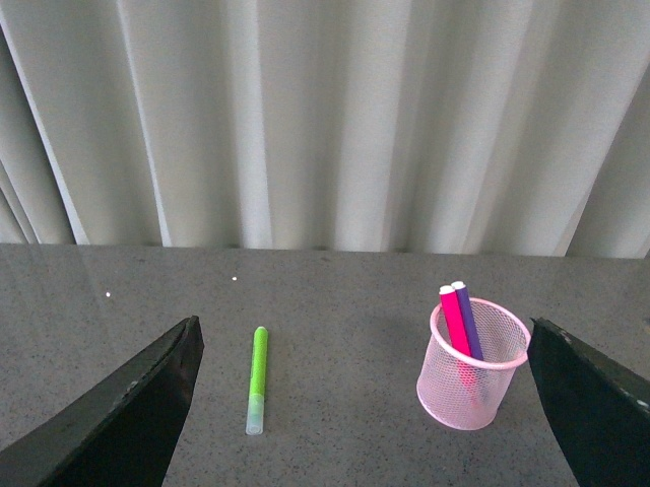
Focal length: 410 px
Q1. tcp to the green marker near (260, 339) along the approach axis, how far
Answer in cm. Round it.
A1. 28cm

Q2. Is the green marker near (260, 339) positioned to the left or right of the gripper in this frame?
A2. left

